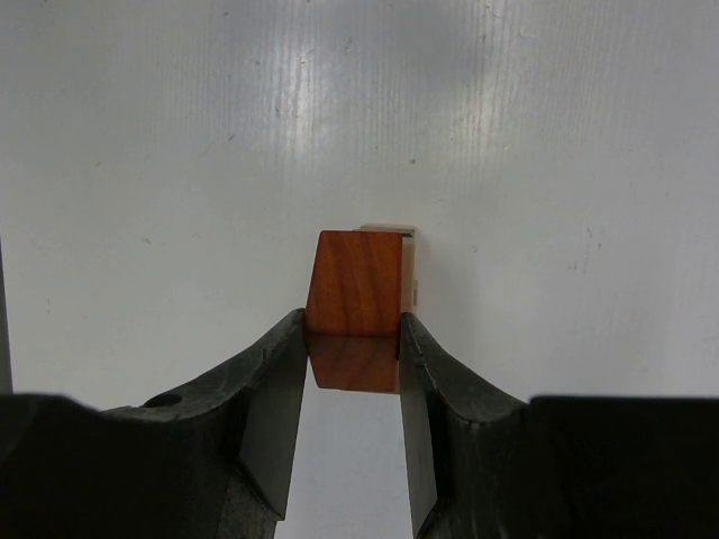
Input: Find the distance between the spot at pixel 629,125 and the camera.
Output: approximately 24.2 cm
Input: Q: distance between the spot at pixel 515,313 and the spot at pixel 233,55?
Output: approximately 23.0 cm
Input: From where this photo was taken, how far away is the spot at pixel 492,19?
Output: approximately 24.3 cm
Input: Can you measure the spot at pixel 492,19 to the spot at pixel 658,127?
Output: approximately 11.0 cm
Input: depth from camera for the spot at pixel 515,313
Output: approximately 26.5 cm
Input: Depth to the spot at pixel 233,55, please.
Output: approximately 26.3 cm
Input: Estimate the real-world distance between the spot at pixel 448,78 and the spot at pixel 509,272.
Output: approximately 11.8 cm
